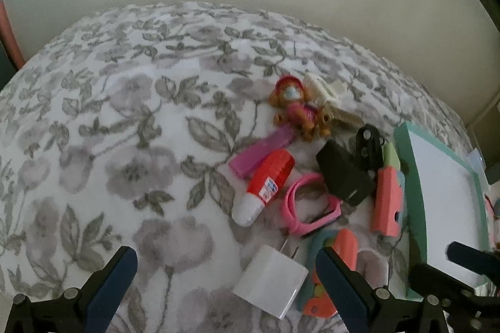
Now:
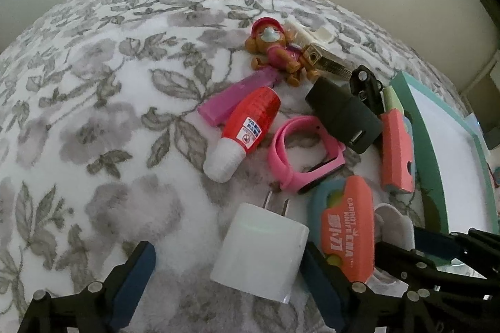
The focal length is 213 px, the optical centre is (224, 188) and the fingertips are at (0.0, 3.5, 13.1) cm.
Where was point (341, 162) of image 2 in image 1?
[338, 214]
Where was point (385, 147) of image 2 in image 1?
[377, 199]
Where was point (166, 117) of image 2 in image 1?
[201, 167]
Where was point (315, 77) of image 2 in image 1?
[326, 136]
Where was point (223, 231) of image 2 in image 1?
[244, 263]
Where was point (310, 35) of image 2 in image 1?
[326, 91]
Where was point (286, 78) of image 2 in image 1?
[301, 134]
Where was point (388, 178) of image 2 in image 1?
[377, 226]
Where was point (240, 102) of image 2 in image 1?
[263, 161]
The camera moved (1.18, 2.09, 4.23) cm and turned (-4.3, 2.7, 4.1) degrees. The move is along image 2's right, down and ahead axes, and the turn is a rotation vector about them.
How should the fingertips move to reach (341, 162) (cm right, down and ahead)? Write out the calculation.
Match in image 1: (338, 214)
Lens distortion: too large to triangulate
Depth by eye ≈ 12.8 cm
Right of the camera ≈ 7.9 cm
Down from the camera ≈ -1.7 cm
From the fingertips = (right, down, depth) − fingertips = (7.9, -1.7, 12.8) − (0.0, 3.5, 13.1) = (7.9, -5.2, -0.3) cm
Between the fingers? no
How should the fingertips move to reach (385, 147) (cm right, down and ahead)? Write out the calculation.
Match in image 1: (377, 199)
Lens distortion: too large to triangulate
Depth by eye ≈ 13.5 cm
Right of the camera ≈ 13.1 cm
Down from the camera ≈ -3.3 cm
From the fingertips = (right, down, depth) − fingertips = (13.1, -3.3, 13.5) − (0.0, 3.5, 13.1) = (13.1, -6.8, 0.4) cm
Between the fingers? no
